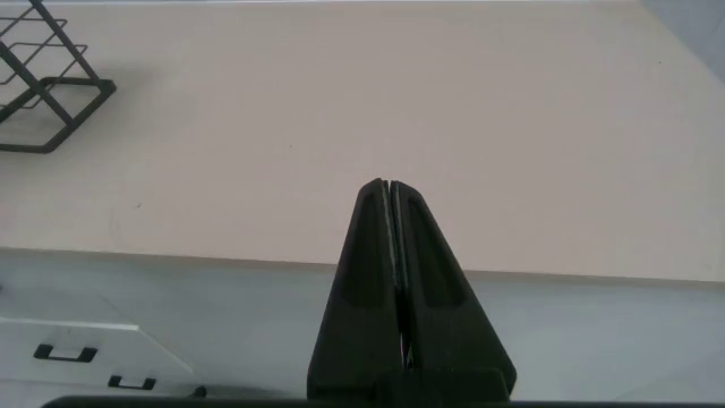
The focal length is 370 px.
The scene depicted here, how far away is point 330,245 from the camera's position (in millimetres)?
341

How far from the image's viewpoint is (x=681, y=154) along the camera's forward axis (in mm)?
405

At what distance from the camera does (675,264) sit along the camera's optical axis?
0.317 m

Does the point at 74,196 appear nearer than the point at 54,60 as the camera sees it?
Yes

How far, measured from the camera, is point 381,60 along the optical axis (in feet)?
1.821

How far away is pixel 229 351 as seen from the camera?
1.970 feet

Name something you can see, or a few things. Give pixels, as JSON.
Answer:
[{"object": "holder", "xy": [45, 108]}]

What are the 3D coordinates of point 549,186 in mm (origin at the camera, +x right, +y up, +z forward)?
(195, 20, 380)

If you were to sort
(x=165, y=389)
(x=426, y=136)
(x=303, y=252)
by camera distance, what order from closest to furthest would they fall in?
1. (x=303, y=252)
2. (x=426, y=136)
3. (x=165, y=389)

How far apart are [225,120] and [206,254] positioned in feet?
0.657

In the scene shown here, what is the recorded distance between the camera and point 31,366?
0.786 m

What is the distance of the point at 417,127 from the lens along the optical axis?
449 mm

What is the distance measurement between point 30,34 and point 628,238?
0.948 m

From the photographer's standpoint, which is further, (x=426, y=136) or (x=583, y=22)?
(x=583, y=22)

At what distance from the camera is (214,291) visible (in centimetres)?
41.2

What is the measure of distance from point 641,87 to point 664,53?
0.369ft

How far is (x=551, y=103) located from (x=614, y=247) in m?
0.220

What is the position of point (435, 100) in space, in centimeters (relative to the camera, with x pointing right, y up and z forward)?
(9.8, 13.8, 48.5)
